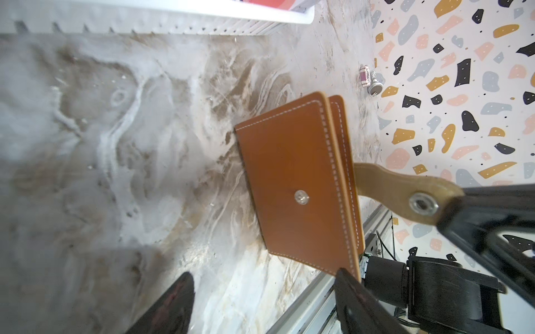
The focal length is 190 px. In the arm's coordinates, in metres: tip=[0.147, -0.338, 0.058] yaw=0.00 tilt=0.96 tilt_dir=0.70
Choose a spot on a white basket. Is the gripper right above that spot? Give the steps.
White basket: at (39, 22)
Where the gripper would land: (210, 261)
Offset right in the picture ≈ -0.081 m
Offset up in the picture ≈ 0.105 m
Picture right, in the arm's axes = (cos(yaw), sin(yaw)) = (cos(0.00), sin(0.00)) = (1.000, 0.000)
Picture up, in the arm's axes = (-sin(yaw), cos(yaw)) = (0.000, 1.000)
Move = offset right × picture right + offset up × picture up = -0.081 × (1.000, 0.000) + 0.105 × (0.000, 1.000) = (-0.081, 0.105) m
Target = tip + move = (0.147, -0.338) + (-0.081, 0.105) = (0.066, -0.233) m
Length of the move = √((-0.081)² + 0.105²) = 0.133 m
Lined up (within 0.02 m)? 0.133 ≥ 0.02, so no
